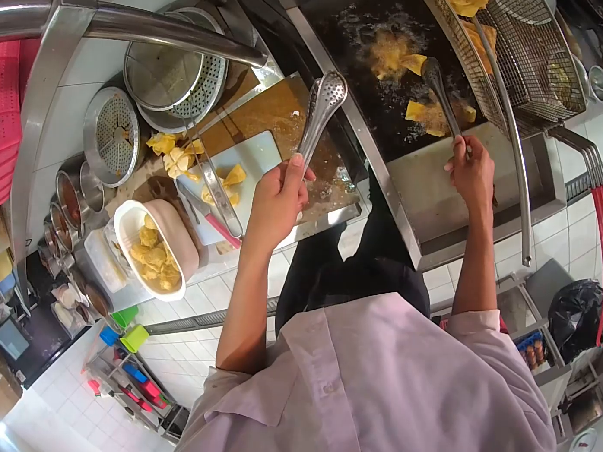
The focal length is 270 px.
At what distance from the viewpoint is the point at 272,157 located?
0.507 m

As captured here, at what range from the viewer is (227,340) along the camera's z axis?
362 mm

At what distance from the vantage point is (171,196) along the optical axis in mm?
624

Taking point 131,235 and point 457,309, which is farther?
point 131,235

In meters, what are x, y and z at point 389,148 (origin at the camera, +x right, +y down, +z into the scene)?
(0.200, -0.177, 0.564)

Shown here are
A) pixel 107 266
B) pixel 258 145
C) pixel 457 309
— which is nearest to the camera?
pixel 457 309

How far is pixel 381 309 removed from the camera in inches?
13.13

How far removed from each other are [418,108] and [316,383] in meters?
0.556

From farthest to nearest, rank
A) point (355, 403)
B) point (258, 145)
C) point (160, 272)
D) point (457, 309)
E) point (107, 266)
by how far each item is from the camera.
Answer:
point (107, 266)
point (160, 272)
point (258, 145)
point (457, 309)
point (355, 403)

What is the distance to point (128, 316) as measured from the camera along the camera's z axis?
229.9 cm

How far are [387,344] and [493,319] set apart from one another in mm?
214

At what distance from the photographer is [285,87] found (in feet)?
1.482

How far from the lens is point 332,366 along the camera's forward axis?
264mm

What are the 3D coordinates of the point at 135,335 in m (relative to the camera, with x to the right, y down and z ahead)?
(-1.983, 1.308, 2.515)

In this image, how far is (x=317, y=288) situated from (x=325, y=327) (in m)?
0.184

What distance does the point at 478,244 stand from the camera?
35.2 cm

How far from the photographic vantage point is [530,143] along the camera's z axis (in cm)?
40.2

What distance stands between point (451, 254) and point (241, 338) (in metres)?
0.461

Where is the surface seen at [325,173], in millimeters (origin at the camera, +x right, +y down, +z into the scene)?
(45, -101, 499)

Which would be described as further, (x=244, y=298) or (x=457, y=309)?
(x=457, y=309)

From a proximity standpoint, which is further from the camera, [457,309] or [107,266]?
[107,266]

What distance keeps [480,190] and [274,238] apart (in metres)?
0.330

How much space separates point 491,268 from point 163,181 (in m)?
0.746
